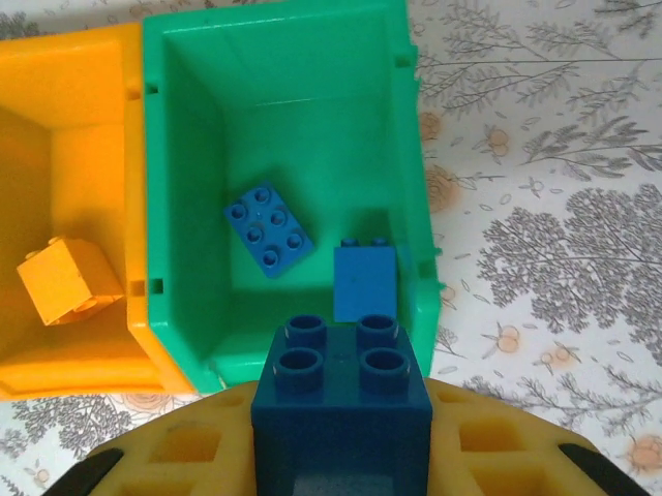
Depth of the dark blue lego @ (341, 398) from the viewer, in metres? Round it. Roughly 0.06 metres
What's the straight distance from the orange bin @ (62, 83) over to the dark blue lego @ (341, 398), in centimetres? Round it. Roughly 24 centimetres
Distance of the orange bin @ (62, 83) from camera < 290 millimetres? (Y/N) Y
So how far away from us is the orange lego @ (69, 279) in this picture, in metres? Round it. Roughly 0.22 metres
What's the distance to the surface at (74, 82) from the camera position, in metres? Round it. Roughly 0.21 metres
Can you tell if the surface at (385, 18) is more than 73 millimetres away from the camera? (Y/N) Y
